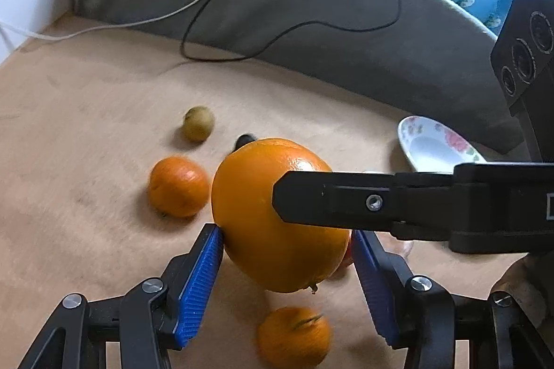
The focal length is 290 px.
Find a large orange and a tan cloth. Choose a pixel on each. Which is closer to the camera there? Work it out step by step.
Large orange: at (282, 256), depth ≈ 10.8 cm
Tan cloth: at (71, 199), depth ≈ 14.5 cm
Comparison: 10.8 < 14.5
Closer: large orange
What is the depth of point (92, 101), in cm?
21.0
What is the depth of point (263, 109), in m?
0.29
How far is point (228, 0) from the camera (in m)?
0.32
